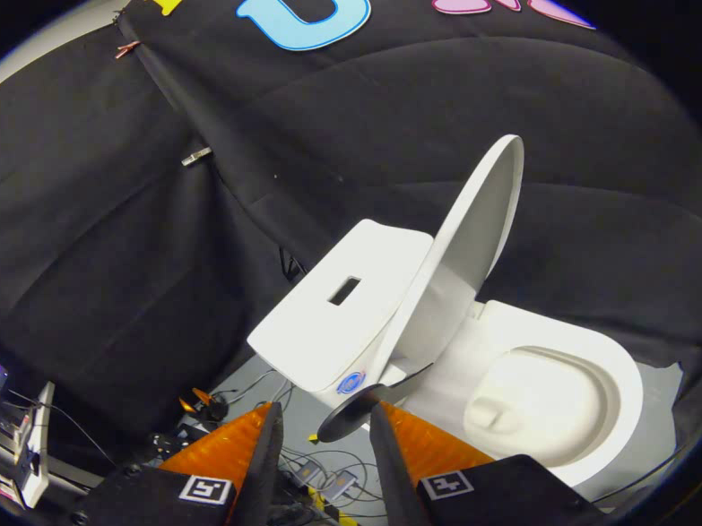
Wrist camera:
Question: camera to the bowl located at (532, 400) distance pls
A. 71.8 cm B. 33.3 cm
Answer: B. 33.3 cm

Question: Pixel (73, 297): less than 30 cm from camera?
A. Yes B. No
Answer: B. No

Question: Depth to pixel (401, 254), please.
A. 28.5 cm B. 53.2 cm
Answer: B. 53.2 cm

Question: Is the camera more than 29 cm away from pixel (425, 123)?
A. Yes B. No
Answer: A. Yes

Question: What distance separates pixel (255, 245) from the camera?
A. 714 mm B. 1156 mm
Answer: B. 1156 mm

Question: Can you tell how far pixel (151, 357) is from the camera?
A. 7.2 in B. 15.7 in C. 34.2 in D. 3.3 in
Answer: C. 34.2 in

